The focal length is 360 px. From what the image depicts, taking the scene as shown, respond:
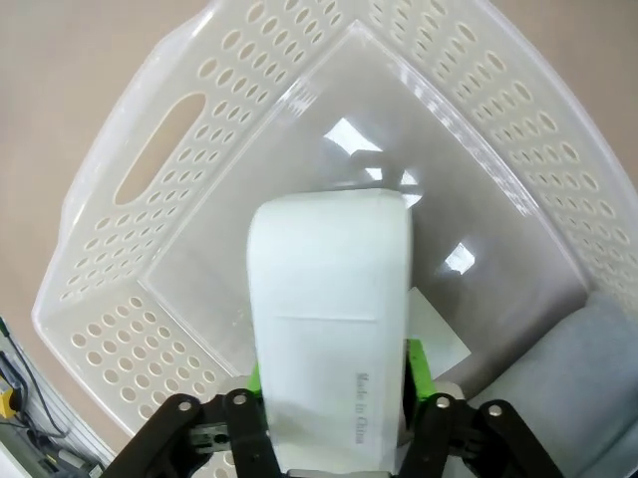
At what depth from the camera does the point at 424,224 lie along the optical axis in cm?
16.6

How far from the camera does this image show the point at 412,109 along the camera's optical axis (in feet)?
0.51

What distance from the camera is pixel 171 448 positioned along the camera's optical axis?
78 millimetres

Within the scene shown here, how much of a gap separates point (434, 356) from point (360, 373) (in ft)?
0.31

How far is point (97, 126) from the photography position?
0.609 ft

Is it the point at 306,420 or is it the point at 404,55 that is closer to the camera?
the point at 306,420

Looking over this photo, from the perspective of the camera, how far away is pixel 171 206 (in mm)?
172

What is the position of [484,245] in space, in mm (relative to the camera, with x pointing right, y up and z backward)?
(80, 1, -162)

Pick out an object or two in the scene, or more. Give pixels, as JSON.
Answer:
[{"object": "grey pouch", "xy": [598, 388]}]

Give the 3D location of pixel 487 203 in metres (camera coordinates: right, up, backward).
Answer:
(0.080, 0.021, -0.157)

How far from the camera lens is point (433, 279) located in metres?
0.17

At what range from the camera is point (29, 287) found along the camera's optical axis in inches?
9.11

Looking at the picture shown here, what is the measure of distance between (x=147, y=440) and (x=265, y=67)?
0.14 meters

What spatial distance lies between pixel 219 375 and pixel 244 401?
110mm

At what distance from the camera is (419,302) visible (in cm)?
17.3

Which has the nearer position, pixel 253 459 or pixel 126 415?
pixel 253 459

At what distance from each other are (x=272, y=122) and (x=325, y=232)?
0.10 metres

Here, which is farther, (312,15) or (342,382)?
(312,15)
